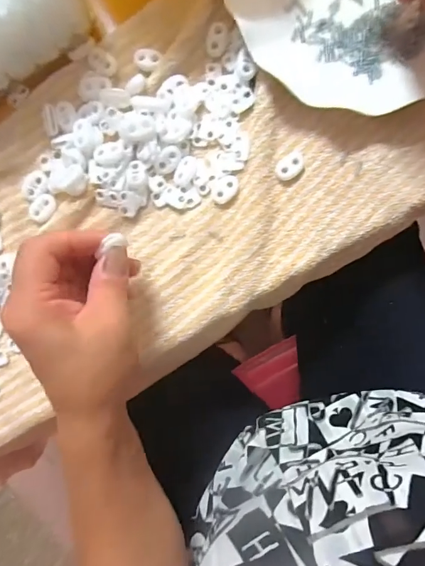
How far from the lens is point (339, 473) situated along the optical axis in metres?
0.221

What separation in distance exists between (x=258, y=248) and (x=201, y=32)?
0.163 meters

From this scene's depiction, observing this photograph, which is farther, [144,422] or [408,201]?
[144,422]

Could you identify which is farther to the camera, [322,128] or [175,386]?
[175,386]

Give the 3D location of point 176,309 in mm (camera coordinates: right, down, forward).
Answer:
(-26, 22, 312)

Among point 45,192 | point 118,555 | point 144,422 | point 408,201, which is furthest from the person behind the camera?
point 144,422

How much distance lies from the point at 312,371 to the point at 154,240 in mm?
238

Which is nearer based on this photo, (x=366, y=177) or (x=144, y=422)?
(x=366, y=177)

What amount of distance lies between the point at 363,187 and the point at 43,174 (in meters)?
0.242

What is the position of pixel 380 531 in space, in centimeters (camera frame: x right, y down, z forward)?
(8.1, 11.9, 17.6)

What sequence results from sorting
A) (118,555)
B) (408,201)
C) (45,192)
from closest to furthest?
(118,555)
(408,201)
(45,192)

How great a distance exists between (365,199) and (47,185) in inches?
9.45

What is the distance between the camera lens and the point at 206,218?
0.312m

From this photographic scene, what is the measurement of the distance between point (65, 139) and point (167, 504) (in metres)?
0.279

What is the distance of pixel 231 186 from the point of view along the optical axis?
30.6cm

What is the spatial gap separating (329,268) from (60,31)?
10.49 inches

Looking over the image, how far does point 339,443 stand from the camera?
30.9 cm

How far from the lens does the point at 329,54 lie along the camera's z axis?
30.4cm

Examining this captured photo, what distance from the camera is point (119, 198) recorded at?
1.035 feet

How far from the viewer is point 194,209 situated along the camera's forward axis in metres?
0.313

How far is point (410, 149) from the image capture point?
296 mm

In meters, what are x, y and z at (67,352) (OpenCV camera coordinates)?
(-0.078, 0.039, 0.225)

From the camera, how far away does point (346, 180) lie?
30.1 centimetres
